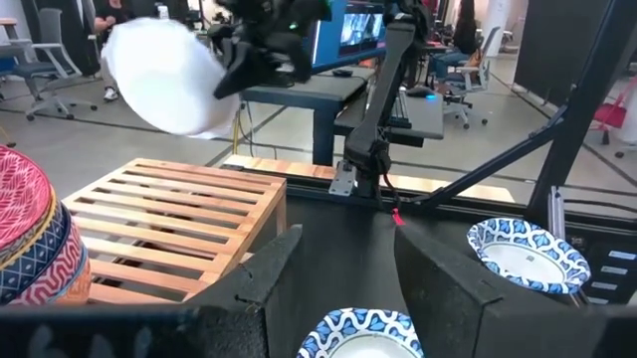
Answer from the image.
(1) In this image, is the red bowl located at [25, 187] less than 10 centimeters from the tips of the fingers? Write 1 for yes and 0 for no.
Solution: 0
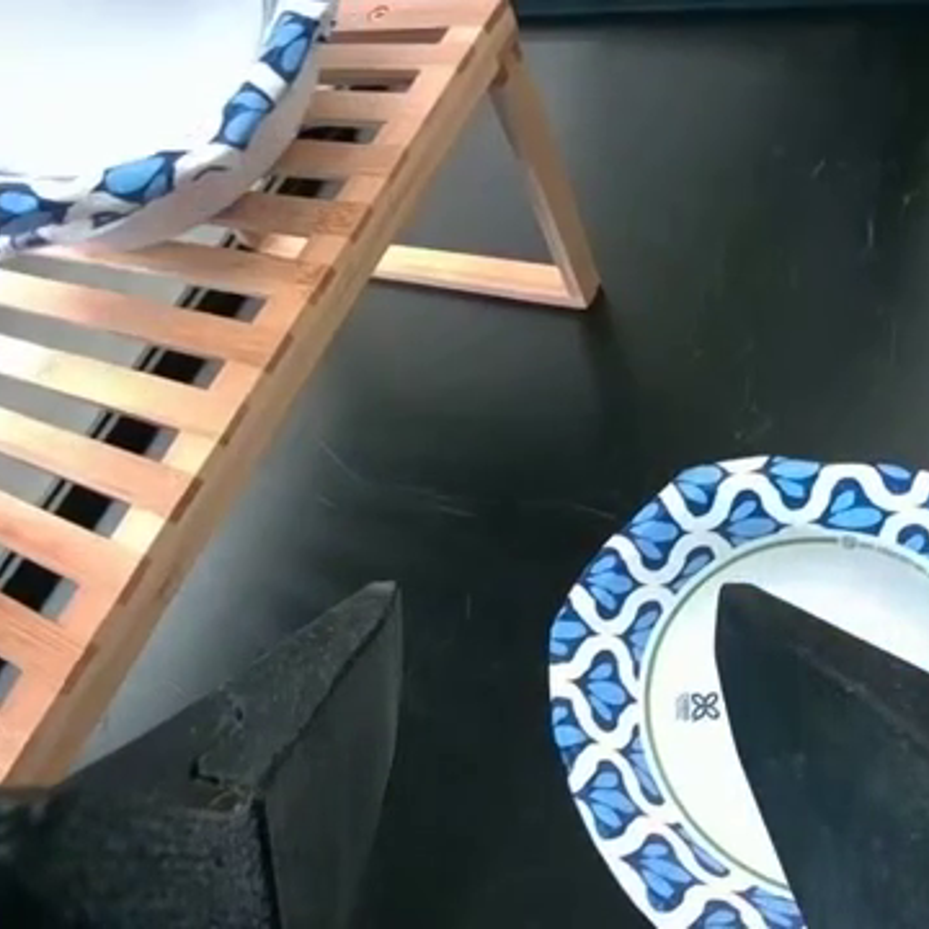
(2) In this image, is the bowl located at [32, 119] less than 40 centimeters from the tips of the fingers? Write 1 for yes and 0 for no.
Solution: 1
